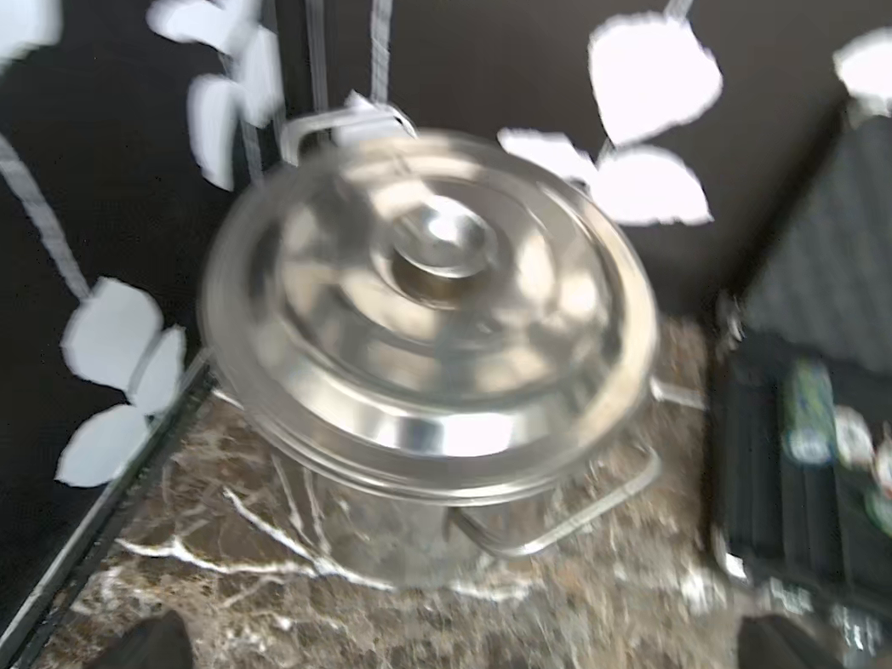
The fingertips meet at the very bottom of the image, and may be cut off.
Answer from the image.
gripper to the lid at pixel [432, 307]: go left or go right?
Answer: left
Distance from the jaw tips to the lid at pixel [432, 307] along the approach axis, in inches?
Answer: 8.7
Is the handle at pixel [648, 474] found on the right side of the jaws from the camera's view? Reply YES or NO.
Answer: YES.
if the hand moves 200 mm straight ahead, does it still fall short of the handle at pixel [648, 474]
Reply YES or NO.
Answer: YES.
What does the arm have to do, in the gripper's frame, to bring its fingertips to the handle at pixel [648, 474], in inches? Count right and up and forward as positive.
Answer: 5.9, -8.9, 11.6
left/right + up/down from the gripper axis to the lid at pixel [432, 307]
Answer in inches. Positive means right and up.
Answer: -0.6, -2.0
